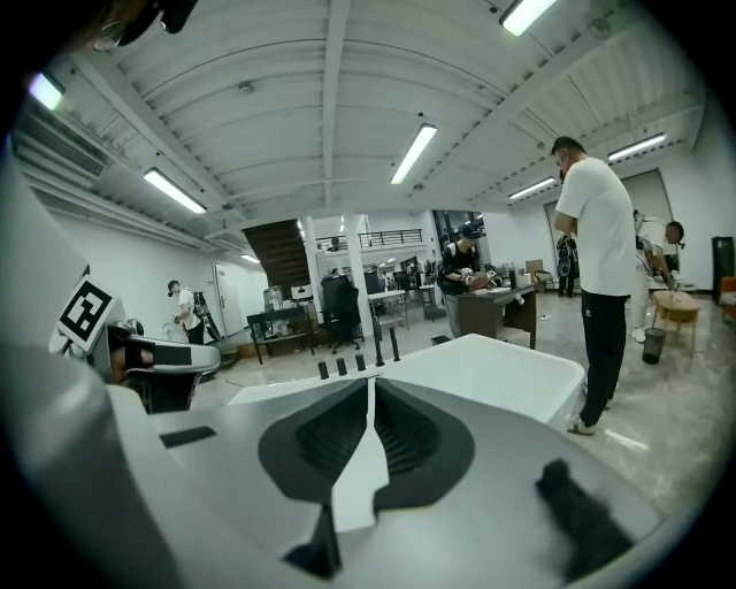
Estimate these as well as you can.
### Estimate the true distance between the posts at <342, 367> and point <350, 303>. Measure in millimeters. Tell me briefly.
The real-world distance between the posts at <342, 367> and point <350, 303> is approximately 2397 mm.

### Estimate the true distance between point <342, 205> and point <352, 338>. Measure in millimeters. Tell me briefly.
The real-world distance between point <342, 205> and point <352, 338> is approximately 2768 mm.

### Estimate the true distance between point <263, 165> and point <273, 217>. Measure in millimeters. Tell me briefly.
The real-world distance between point <263, 165> and point <273, 217> is approximately 1334 mm.

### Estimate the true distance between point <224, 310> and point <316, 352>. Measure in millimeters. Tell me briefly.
The real-world distance between point <224, 310> and point <316, 352> is approximately 3448 mm.

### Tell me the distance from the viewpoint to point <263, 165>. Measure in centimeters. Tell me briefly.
The distance from the camera to point <263, 165> is 190.4 cm.

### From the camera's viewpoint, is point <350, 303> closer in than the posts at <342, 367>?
no

